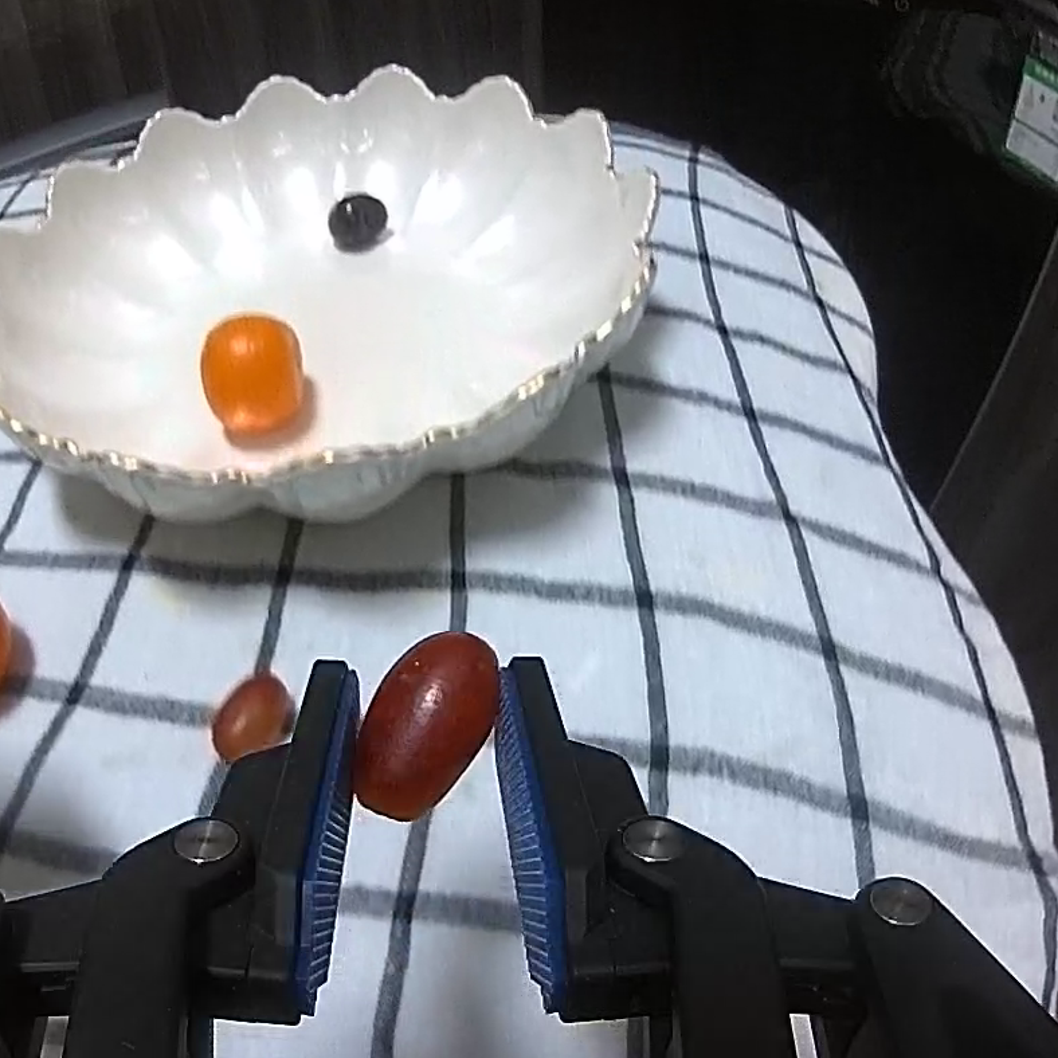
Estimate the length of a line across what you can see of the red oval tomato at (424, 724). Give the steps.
True size ≈ 1.7 cm
Edge pixels: (376, 688), (472, 761)
Size in the image = √((472 − 376)² + (761 − 688)²) = 121 px
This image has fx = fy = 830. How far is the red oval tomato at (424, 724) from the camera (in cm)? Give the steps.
Depth = focal length × true size ÷ size in the image = 830 × 1.7 ÷ 121 = 11.7 cm
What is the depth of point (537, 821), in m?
0.084
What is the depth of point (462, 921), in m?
0.192
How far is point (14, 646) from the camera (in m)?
0.262
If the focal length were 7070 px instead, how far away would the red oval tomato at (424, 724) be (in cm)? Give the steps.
Depth = focal length × true size ÷ size in the image = 7070 × 1.7 ÷ 121 = 99.3 cm
